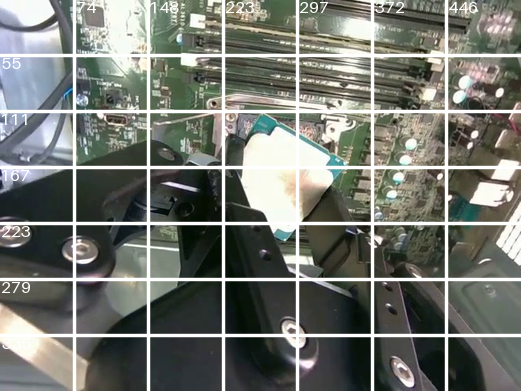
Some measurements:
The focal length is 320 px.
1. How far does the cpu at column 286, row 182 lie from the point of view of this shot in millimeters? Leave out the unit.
147
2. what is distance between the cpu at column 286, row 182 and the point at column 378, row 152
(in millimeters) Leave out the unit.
120
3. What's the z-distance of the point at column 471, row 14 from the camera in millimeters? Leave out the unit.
195
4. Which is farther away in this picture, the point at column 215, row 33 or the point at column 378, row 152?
point at column 378, row 152
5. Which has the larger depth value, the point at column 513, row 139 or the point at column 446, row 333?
point at column 513, row 139
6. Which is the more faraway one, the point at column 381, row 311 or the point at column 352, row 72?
point at column 352, row 72
